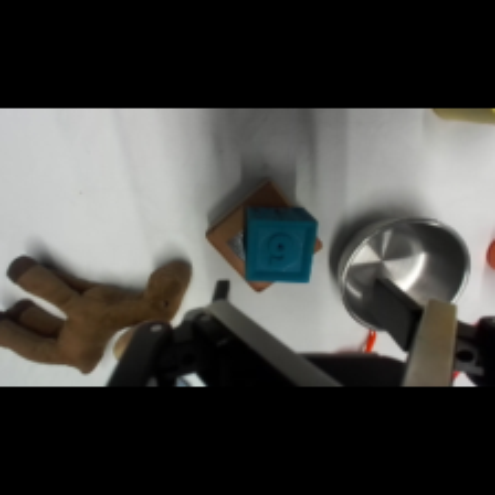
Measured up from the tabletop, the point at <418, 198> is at 0 centimeters.
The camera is 30 centimeters above the tabletop.
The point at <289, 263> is 10 centimeters above the tabletop.
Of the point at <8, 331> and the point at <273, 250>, the point at <273, 250> is higher.
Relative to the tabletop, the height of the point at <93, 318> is 5 centimeters.
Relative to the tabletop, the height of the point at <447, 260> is 3 centimeters.
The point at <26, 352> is 5 centimeters above the tabletop.
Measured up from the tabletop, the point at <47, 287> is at 4 centimeters.
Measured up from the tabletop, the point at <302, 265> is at 9 centimeters.
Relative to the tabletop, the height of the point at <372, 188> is 0 centimeters.
